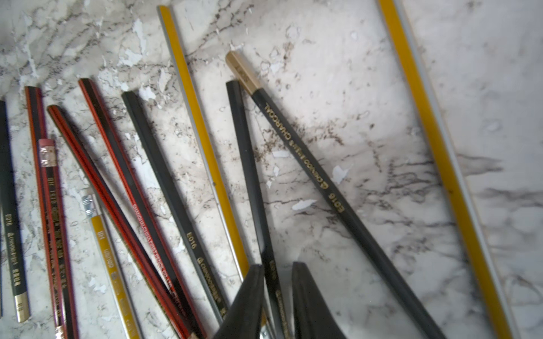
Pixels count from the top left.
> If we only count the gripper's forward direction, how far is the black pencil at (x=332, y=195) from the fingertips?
11 millimeters.
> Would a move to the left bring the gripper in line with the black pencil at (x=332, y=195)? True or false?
False.
